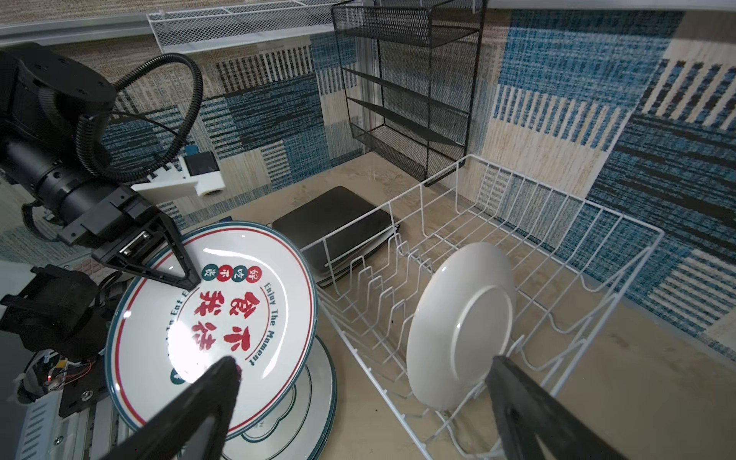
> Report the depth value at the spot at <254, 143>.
73.1 cm
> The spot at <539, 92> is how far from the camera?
45.2 cm
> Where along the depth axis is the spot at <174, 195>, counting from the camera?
29.7 cm
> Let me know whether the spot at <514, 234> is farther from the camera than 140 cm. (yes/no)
no
